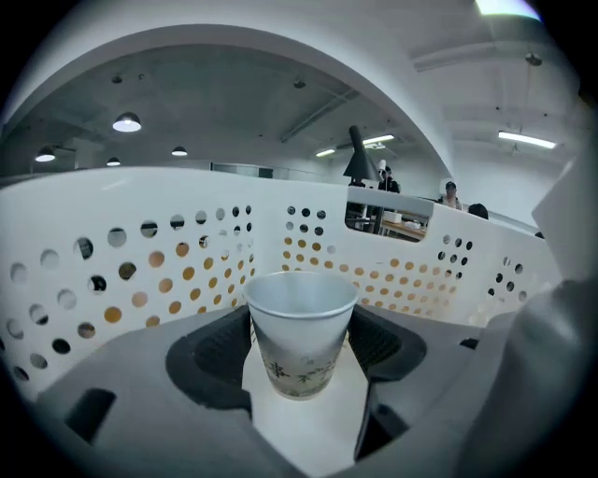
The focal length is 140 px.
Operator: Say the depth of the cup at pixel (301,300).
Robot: About 102 millimeters
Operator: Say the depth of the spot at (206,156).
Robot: About 4061 millimeters
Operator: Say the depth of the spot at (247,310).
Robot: About 74 millimeters
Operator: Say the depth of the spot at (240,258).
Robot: About 109 millimeters
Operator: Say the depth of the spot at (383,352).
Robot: About 47 millimeters
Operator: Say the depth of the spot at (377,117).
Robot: About 2659 millimeters
